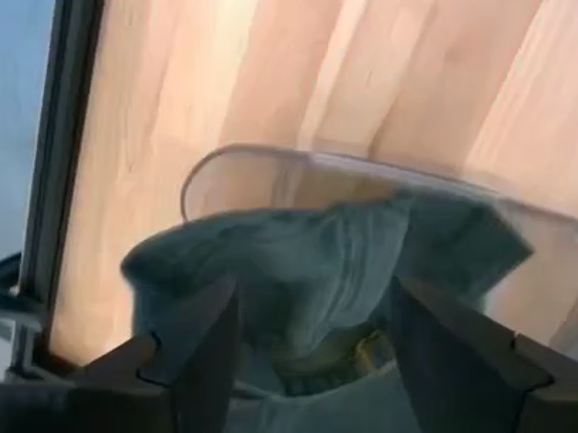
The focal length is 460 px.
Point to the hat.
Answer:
(300, 270)

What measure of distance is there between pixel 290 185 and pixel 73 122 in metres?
0.16

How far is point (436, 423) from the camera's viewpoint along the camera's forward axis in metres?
0.08

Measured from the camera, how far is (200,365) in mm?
68

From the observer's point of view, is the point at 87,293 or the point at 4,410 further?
the point at 87,293

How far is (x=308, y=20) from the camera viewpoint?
0.27m

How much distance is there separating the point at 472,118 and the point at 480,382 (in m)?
0.22

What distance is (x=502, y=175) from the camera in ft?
0.85

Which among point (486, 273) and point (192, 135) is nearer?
point (486, 273)

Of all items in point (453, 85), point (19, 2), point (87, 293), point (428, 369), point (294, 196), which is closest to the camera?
point (428, 369)

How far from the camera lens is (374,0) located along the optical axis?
254 millimetres

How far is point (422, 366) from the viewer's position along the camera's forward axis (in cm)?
8.9

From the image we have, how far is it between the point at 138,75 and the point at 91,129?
0.06 m

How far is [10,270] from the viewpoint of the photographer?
1.170 feet

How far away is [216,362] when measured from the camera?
7.9 cm

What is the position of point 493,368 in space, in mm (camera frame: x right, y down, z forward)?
(29, 22, 66)

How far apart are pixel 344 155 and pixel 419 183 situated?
0.05m

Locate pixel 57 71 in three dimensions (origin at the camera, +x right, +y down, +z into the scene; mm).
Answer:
(-154, -96, 300)
